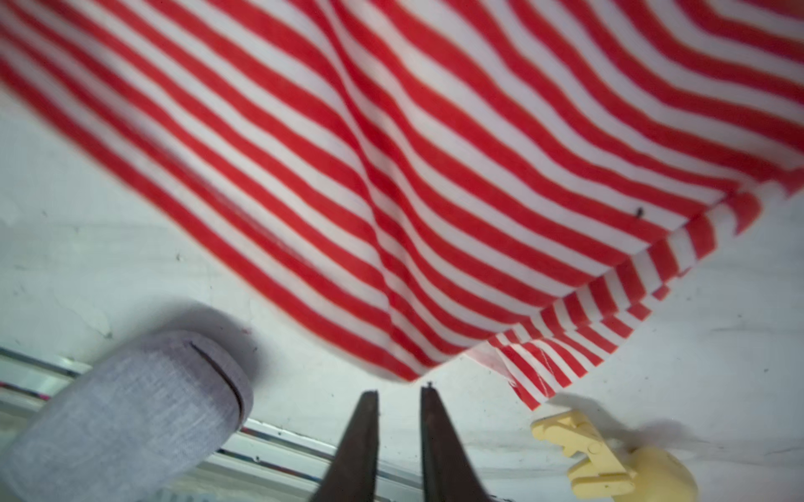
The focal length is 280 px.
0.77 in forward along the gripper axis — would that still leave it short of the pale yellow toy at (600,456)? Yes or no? yes
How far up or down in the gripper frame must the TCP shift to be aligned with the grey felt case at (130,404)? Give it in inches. down by 1.1 in
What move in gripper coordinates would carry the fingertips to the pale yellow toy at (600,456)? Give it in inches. right by 4.4 in, down by 3.2 in, forward by 1.2 in
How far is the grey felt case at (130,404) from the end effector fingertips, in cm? about 12.4 cm
